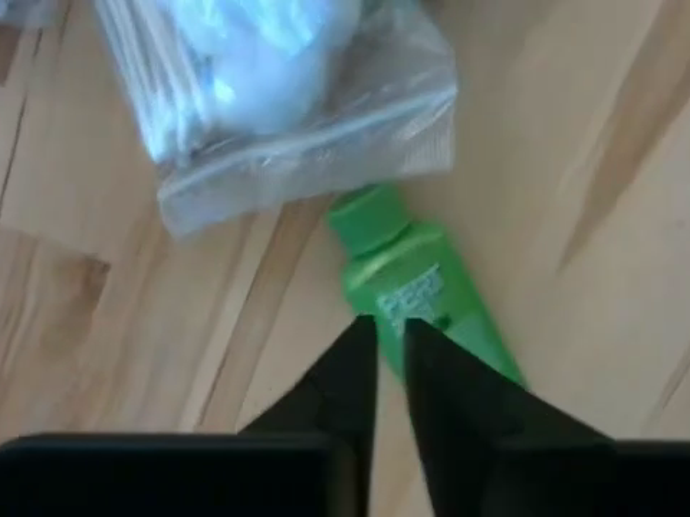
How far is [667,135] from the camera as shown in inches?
7.12

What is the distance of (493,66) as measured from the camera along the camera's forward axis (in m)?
0.161

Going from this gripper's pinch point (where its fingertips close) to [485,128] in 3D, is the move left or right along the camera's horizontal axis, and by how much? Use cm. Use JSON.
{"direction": "right", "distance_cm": 3.9}

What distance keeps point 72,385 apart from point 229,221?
0.243 ft

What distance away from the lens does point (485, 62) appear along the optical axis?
0.160 metres

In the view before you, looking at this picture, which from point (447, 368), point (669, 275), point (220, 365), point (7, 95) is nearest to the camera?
point (447, 368)

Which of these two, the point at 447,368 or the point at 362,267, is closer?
the point at 447,368

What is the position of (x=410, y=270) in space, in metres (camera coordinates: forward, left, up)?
(0.139, -0.019, -0.004)

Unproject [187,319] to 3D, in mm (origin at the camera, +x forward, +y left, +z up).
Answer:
(154, 52, -20)

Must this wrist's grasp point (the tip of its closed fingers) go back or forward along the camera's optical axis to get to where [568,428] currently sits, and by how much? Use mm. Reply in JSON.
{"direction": "back", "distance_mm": 51}

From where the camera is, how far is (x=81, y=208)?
14.1 centimetres

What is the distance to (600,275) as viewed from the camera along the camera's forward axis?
186 millimetres

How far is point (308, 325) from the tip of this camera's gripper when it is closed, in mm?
59

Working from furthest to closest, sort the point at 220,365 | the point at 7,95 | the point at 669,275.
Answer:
the point at 669,275, the point at 220,365, the point at 7,95

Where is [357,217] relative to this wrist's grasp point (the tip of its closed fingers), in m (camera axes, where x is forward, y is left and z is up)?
(0.026, 0.006, 0.032)

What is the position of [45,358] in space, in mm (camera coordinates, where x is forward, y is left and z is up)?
(147, 96, -32)

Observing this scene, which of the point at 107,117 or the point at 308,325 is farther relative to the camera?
the point at 308,325

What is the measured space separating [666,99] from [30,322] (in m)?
0.238

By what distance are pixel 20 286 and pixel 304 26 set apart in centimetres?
11.9

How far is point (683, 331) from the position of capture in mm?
201

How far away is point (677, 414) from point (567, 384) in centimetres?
6.4

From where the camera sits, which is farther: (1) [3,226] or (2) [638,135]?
(2) [638,135]

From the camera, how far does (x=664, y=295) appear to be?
0.641 ft

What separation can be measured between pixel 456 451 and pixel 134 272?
0.390ft

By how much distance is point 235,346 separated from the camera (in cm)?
16.0

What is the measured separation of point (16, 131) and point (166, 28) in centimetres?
7.3

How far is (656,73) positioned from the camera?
6.88 inches
